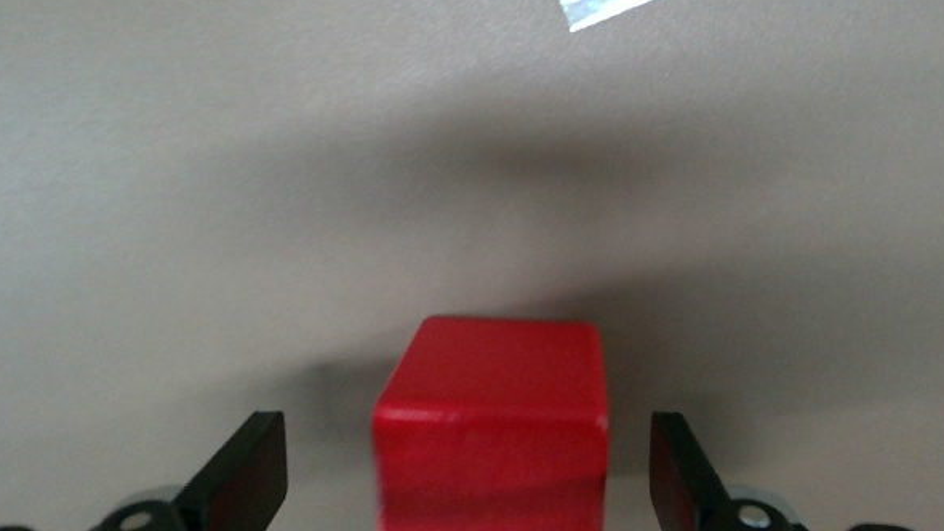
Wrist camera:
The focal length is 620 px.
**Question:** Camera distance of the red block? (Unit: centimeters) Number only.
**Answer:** 12.9

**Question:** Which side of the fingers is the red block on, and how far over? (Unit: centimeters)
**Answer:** right by 0.7

